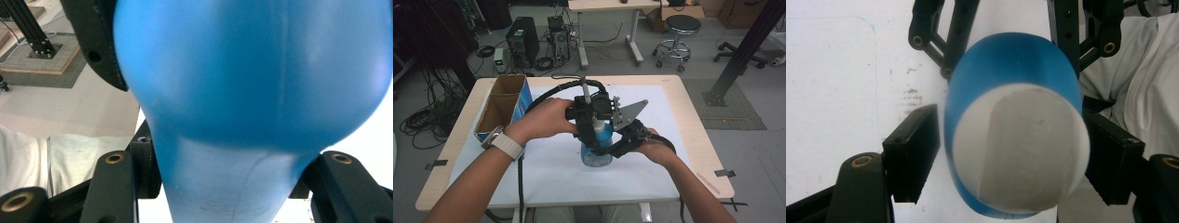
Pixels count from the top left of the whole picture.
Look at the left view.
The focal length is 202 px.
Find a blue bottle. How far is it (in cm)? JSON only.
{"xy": [250, 93], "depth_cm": 4.1}
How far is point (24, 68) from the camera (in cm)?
124.6
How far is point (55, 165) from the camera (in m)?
0.365
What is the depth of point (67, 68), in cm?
128.9
